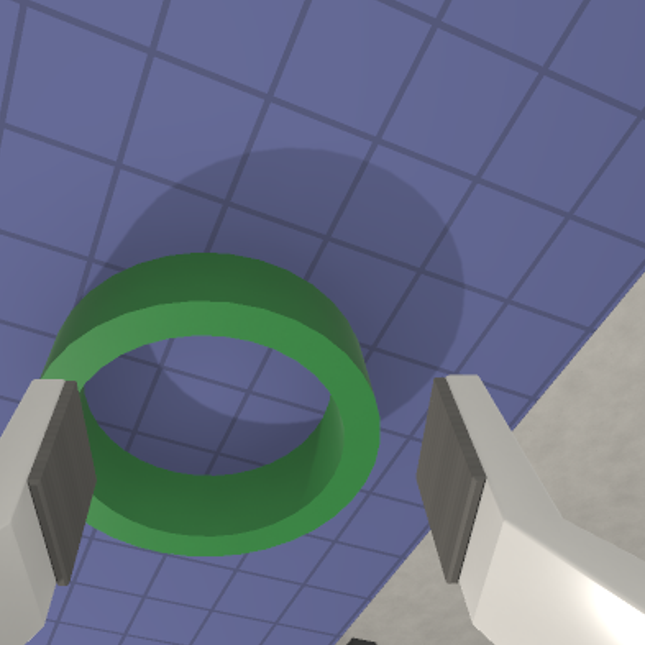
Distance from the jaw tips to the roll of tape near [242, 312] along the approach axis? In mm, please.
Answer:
~43 millimeters
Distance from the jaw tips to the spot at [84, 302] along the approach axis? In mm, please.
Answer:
~61 millimeters
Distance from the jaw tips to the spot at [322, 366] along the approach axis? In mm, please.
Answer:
~44 millimeters
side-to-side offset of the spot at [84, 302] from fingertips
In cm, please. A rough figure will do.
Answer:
5 centimeters to the left
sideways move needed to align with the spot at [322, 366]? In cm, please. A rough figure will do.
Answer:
2 centimeters to the right
